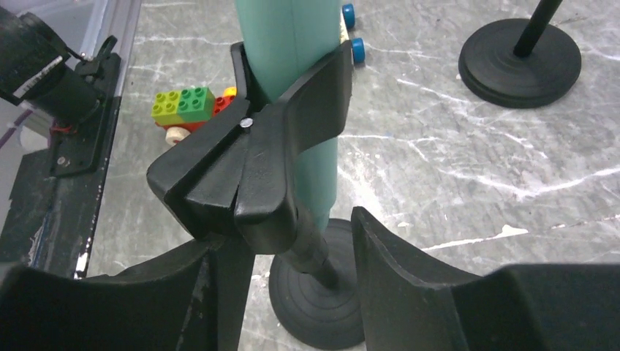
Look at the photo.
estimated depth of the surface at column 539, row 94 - 30.9 cm.
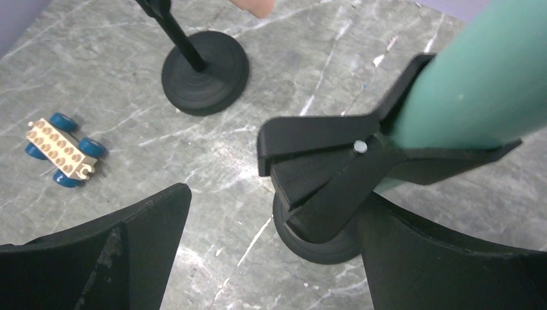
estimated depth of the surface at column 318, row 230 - 8.1 cm.
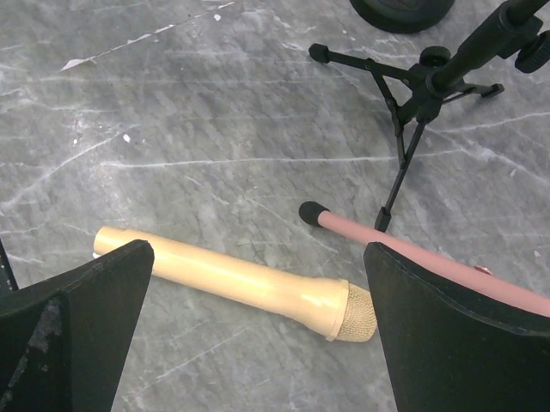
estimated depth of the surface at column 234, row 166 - 33.6 cm.
